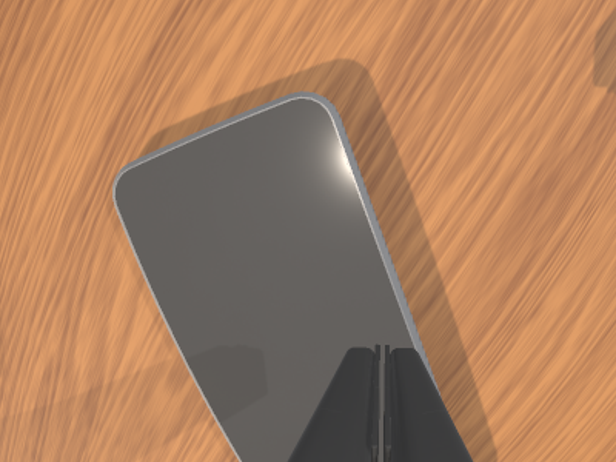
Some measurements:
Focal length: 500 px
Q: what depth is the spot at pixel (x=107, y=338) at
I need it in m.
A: 0.164 m
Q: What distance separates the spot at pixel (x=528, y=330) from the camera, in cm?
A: 14.2 cm
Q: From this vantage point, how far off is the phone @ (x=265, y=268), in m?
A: 0.140 m
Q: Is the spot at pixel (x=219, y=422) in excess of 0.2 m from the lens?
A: nope
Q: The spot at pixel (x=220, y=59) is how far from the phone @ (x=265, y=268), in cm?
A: 6.1 cm
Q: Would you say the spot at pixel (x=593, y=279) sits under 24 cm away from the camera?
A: yep
